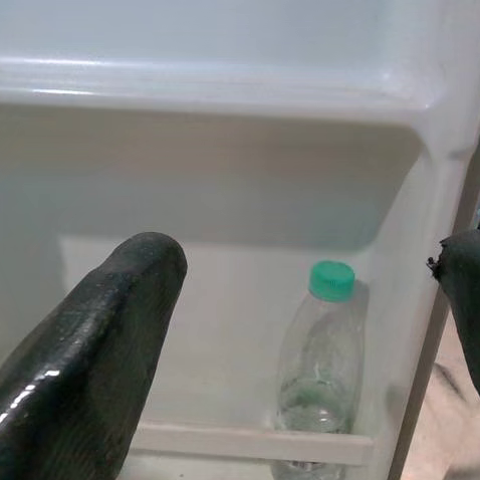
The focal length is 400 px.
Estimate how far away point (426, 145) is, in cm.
17.9
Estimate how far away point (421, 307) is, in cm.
20.1
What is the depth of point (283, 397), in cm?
29.8
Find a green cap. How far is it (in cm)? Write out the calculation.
Pixel: (331, 280)
Opposite edges: (309, 277), (353, 285)
Size in the image = √((353 - 309)² + (285 - 277)²) = 45 px
Real size ≈ 2.9 cm
Distance = focal length · real size / size in the image = 400 · 2.9 / 45 = 25.8 cm
